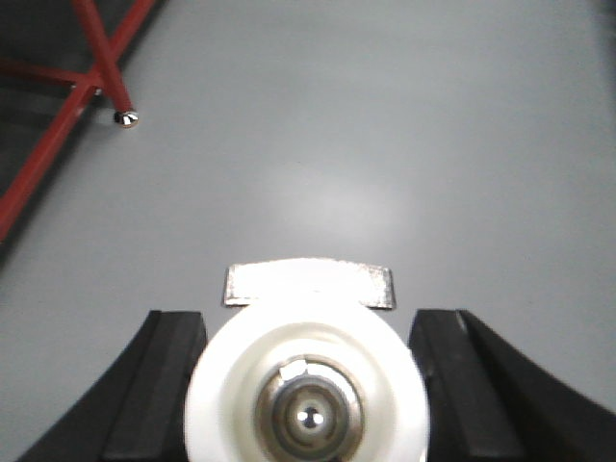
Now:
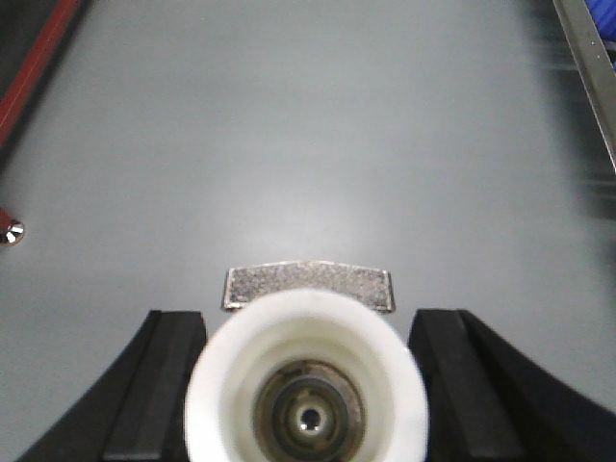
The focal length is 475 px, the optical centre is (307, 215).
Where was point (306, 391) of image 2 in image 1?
moved
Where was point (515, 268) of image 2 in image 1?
[582, 236]
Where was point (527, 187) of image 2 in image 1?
[603, 167]
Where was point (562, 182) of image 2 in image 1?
out of view
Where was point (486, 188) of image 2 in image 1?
[562, 163]
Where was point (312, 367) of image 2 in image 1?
moved
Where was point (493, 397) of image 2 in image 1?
on the gripper
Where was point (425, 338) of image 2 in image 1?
on the gripper
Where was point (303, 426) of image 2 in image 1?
moved
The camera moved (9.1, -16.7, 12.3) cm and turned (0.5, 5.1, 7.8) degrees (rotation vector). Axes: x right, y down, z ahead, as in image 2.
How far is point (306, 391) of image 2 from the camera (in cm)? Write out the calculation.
Same point in image 1: it moved, so can't triangulate
Estimated depth ≈ 11.1 cm
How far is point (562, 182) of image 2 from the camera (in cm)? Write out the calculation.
Same point in image 1: out of view, so can't triangulate
Estimated depth ≈ 145.7 cm
